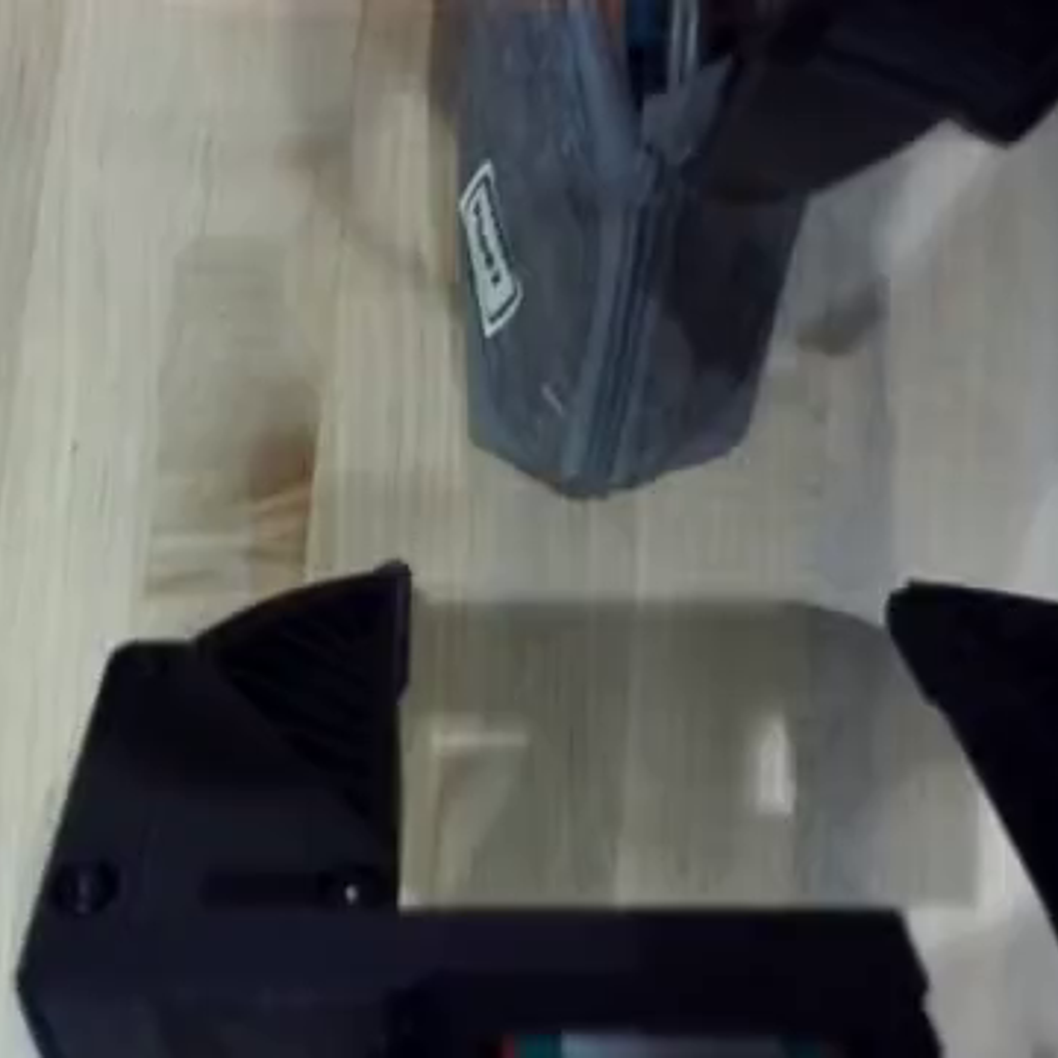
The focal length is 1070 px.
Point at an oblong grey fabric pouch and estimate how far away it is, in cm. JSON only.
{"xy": [627, 268], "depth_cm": 21.8}
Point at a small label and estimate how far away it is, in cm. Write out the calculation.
Pixel: (489, 251)
Endpoints: (473, 174), (504, 321)
Size in pixels = √((504 − 473)² + (321 − 174)²) = 150 px
Real size ≈ 3.9 cm
Depth = focal length × real size ÷ size in pixels = 1070 × 3.9 ÷ 150 = 27.8 cm
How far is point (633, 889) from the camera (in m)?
0.283
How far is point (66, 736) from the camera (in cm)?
30.0
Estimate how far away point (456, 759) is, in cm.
29.1
